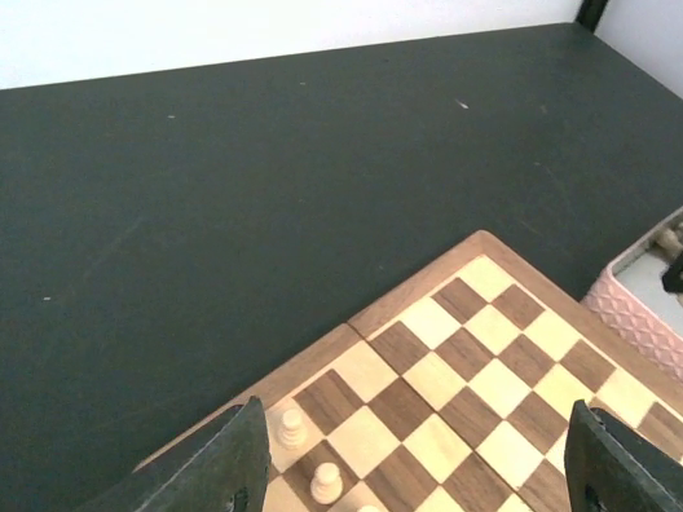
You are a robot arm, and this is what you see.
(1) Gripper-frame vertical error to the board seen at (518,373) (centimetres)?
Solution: 13.6 cm down
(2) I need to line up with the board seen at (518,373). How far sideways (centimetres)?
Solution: 6.2 cm right
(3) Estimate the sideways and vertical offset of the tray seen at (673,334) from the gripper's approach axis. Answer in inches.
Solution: 6.6 in right, then 4.7 in down
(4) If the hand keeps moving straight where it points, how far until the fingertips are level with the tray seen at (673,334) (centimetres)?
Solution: 21.3 cm
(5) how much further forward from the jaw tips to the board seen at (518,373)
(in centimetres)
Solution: 19.2 cm
